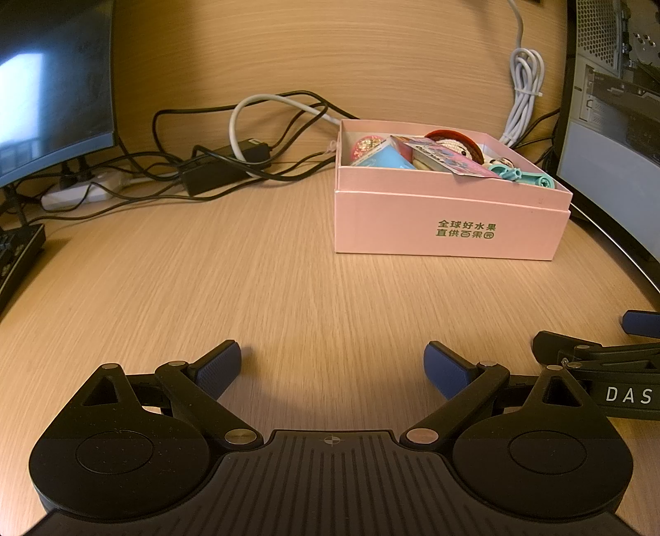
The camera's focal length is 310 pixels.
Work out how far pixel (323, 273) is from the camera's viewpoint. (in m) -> About 0.209 metres from the camera.
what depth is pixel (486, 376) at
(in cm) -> It's 8.5 centimetres away.
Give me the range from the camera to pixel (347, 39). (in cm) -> I'd estimate 29.5 centimetres.
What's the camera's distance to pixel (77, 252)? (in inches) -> Looks like 9.4 inches.
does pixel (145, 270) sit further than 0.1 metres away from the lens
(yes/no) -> yes
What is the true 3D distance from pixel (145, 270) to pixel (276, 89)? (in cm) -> Close to 26.8 centimetres.
